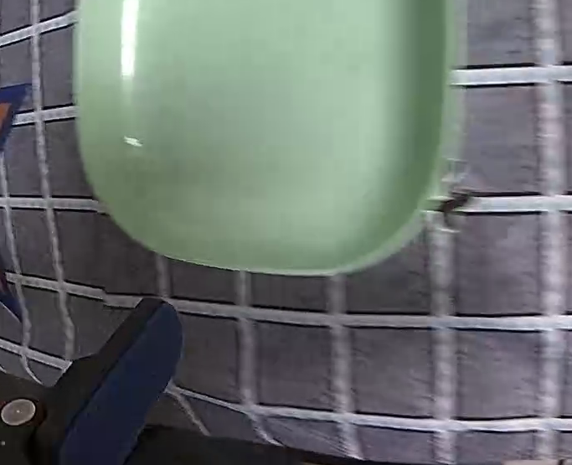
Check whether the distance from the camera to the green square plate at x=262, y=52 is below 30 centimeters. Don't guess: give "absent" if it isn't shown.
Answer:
Yes.
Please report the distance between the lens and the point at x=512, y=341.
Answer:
Approx. 18.9 centimeters.
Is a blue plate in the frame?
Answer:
No.
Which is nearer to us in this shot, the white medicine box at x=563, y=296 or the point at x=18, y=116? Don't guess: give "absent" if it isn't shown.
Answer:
absent
